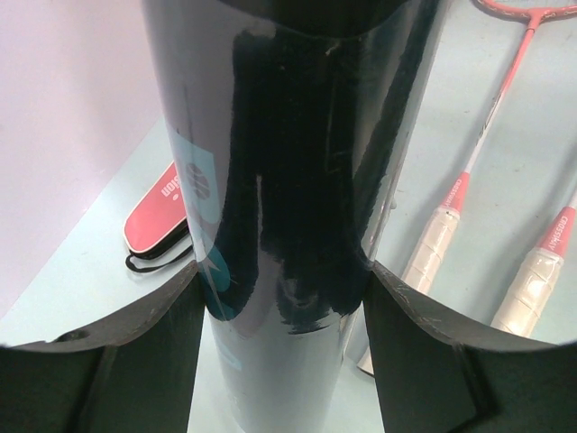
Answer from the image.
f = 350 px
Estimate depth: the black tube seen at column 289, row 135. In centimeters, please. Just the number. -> 7.1
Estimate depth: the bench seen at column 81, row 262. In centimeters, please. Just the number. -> 57.1
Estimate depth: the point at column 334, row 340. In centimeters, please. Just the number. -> 13.6
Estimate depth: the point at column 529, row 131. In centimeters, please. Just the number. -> 33.8
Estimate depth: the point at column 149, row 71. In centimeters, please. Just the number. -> 60.1
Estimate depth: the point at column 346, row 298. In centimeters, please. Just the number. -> 11.9
